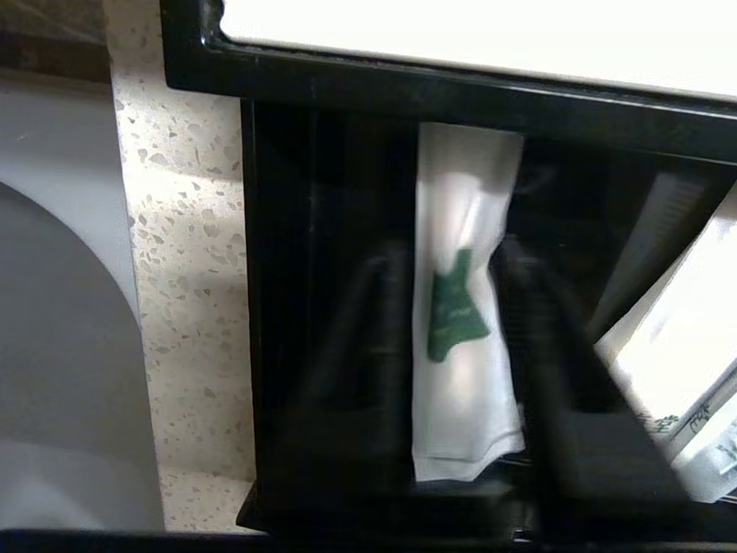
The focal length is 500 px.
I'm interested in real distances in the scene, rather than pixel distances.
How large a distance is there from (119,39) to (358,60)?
10.3cm

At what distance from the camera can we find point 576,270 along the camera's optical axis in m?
0.140

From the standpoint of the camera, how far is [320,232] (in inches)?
6.04

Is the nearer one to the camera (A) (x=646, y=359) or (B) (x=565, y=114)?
(B) (x=565, y=114)

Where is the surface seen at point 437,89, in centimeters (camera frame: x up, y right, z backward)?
(3.0, 1.1, -8.1)

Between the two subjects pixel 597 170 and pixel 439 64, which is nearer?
pixel 439 64

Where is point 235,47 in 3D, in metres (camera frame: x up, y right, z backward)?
(0.038, -0.022, -0.086)

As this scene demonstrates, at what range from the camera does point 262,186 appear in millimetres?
117

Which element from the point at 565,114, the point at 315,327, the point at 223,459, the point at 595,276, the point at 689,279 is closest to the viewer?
the point at 565,114

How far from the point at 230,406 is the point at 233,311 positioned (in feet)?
0.148

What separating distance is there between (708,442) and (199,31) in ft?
0.531

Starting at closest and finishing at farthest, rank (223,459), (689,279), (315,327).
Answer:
(689,279)
(315,327)
(223,459)

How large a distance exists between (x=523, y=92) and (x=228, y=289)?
0.129m

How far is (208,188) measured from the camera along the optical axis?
6.49 inches

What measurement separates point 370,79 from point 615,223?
8.4 centimetres

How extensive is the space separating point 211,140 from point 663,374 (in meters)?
0.149

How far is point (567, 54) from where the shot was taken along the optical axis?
8.0cm

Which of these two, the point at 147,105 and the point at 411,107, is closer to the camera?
the point at 411,107

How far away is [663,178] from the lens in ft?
0.399

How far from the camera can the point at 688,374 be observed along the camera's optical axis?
0.434 feet

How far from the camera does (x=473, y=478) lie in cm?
16.5

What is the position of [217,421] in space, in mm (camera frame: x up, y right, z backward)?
(-59, -61, -209)

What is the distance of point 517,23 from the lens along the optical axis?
0.262 feet
